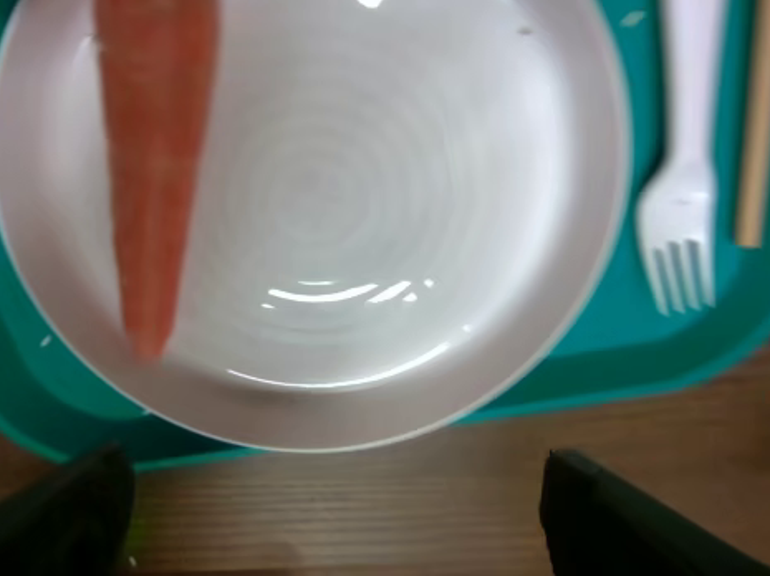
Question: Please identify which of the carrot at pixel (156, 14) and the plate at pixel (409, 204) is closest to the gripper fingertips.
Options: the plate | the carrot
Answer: the plate

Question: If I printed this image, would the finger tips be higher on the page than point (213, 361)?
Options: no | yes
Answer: no

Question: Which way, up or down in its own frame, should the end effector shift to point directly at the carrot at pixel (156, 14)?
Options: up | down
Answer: up

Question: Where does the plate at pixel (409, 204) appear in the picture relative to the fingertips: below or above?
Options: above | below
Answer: above

